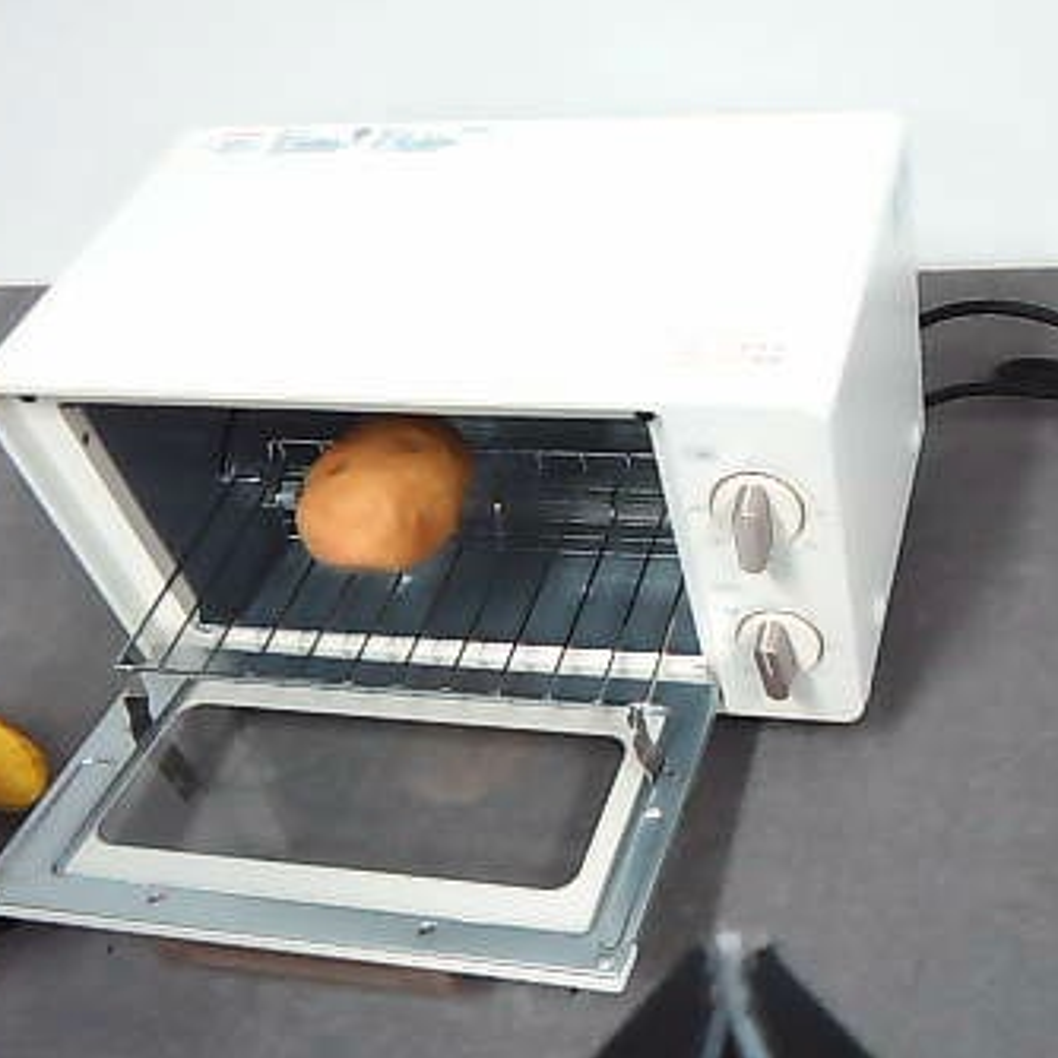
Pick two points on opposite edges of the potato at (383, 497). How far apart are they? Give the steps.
Actual span ≈ 7.1 cm
Edges: (299, 497), (467, 497)
Span in pixels = 467 - 299 = 168 px
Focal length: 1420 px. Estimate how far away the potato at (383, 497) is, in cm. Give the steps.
Distance from the camera = focal length × actual span / span in pixels = 1420 × 7.1 / 168 = 60.0 cm
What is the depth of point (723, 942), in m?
0.596
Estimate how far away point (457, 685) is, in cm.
66.2
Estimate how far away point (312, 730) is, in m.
0.706
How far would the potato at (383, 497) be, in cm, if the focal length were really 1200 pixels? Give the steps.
Distance from the camera = focal length × actual span / span in pixels = 1200 × 7.1 / 168 = 50.7 cm
